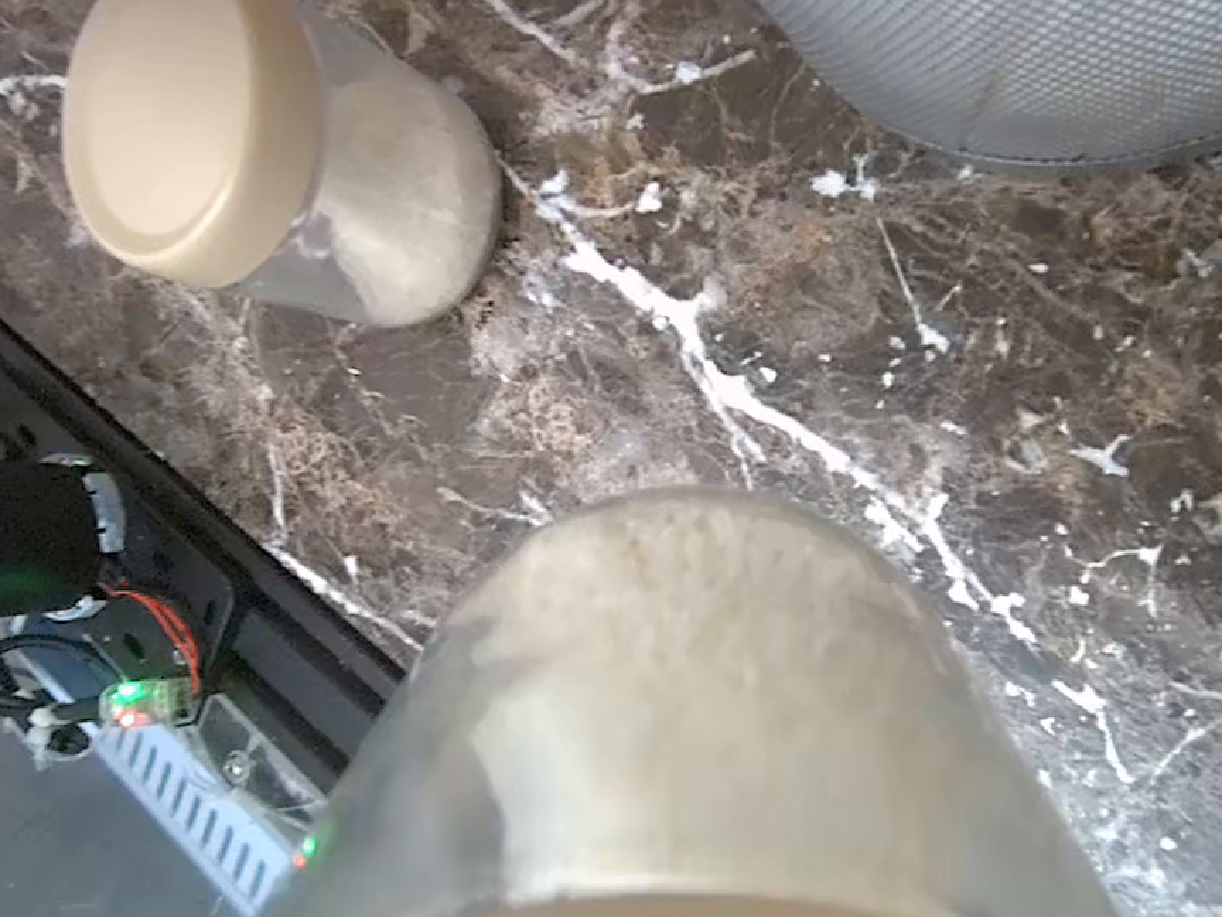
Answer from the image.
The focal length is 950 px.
- spatial distance the jar at 273,163 to the beige lid at 188,104: 28 mm
- lens-to-beige lid at 188,104 distance: 254 mm
- the jar at 273,163 span across: 79 mm
